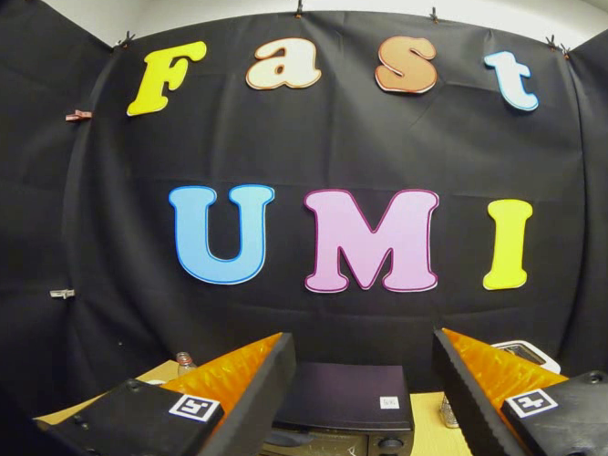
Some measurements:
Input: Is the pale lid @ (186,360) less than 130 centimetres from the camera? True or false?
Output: True.
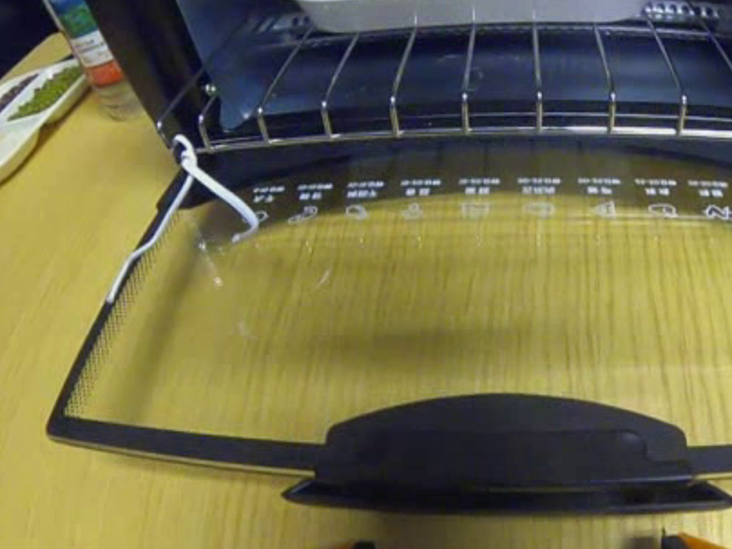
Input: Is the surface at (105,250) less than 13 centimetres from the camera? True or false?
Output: False.
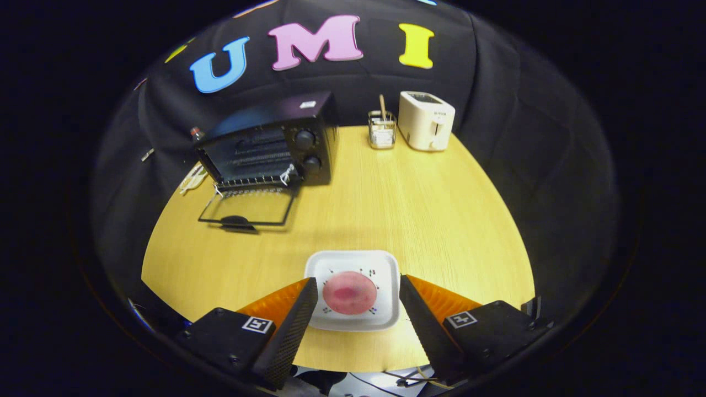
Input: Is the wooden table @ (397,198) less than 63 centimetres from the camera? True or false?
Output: True.
